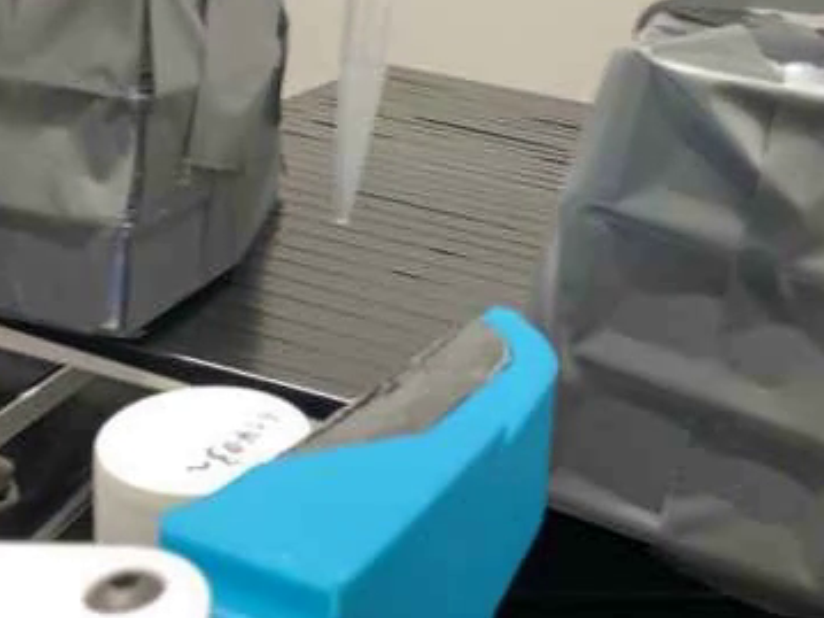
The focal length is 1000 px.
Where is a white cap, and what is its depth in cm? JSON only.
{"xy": [200, 460], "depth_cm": 17.8}
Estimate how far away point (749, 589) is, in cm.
23.5
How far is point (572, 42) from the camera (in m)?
0.777
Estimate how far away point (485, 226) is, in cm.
44.8
